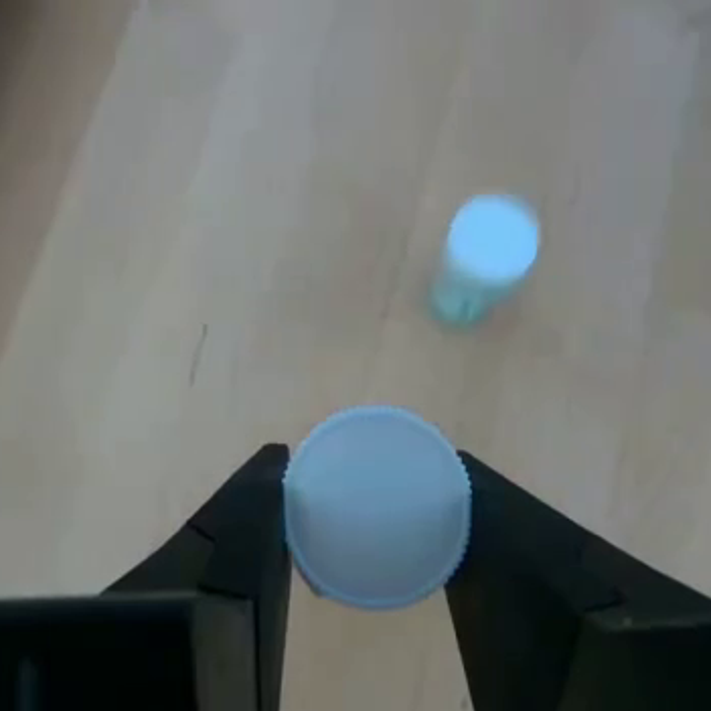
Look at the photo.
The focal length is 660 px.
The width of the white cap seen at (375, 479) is 2.5 cm.
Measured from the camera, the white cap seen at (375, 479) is 8.8 cm away.
